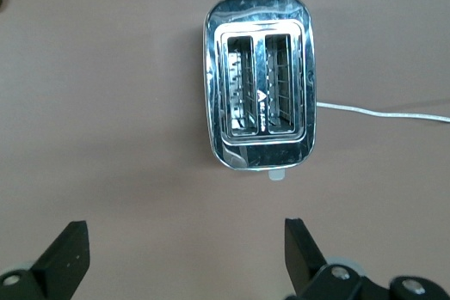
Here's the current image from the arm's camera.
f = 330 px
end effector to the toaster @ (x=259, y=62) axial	308mm
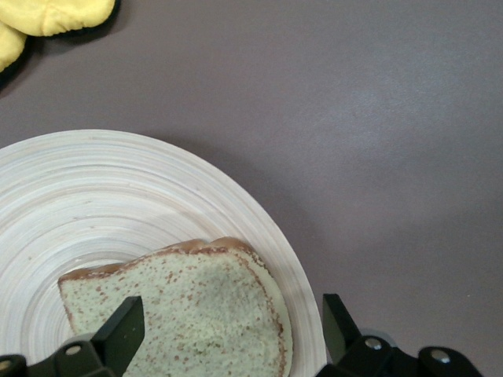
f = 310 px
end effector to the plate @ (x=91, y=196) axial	49mm
